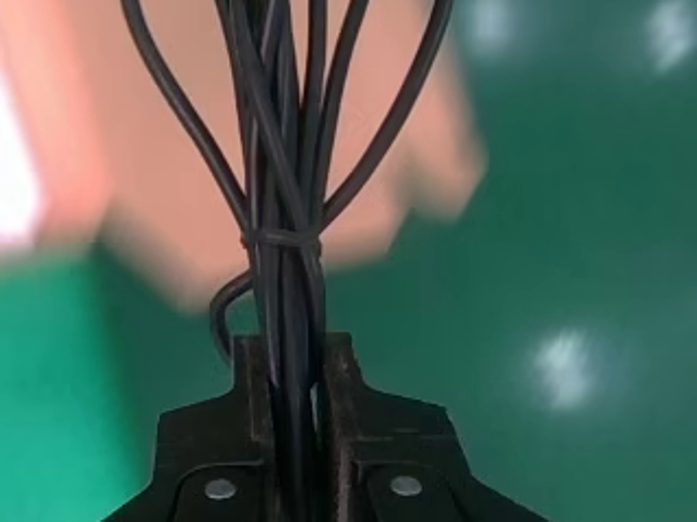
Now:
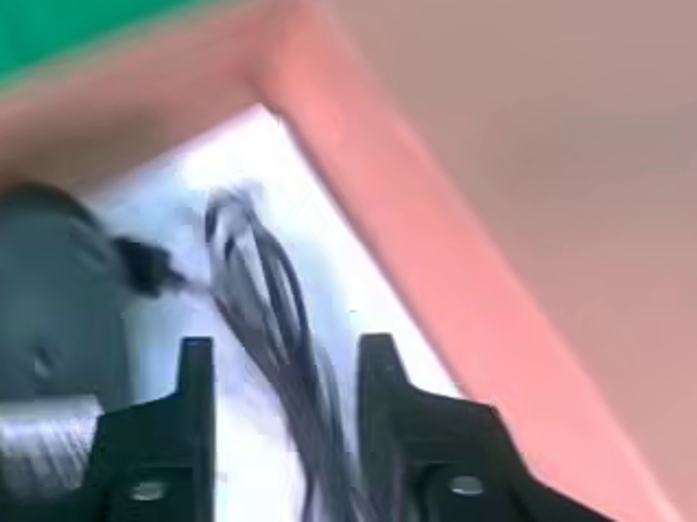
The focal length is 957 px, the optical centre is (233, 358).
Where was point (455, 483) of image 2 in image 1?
on the gripper
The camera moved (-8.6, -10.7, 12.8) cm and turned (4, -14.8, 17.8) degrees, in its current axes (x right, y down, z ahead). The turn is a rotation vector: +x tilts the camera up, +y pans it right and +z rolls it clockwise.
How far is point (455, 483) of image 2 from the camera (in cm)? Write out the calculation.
Match in image 1: it moves with the camera, so can't triangulate
Depth: about 10.9 cm
